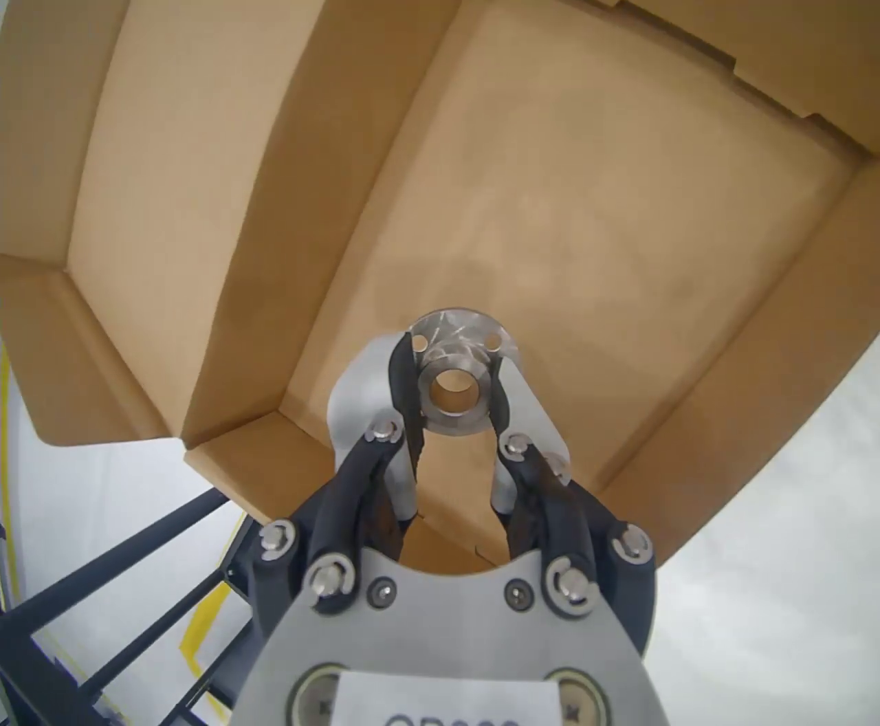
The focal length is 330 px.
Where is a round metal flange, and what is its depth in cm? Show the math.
Pixel: (456, 339)
Opposite edges: (459, 308), (477, 431)
Size in the image = sqrt((477 - 459)^2 + (431 - 308)^2) = 124 px
Real size ≈ 5.1 cm
Depth = focal length * real size / size in the image = 330 * 5.1 / 124 = 13.6 cm
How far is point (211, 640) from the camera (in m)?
1.290
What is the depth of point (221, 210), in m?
0.137
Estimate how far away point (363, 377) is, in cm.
11.1
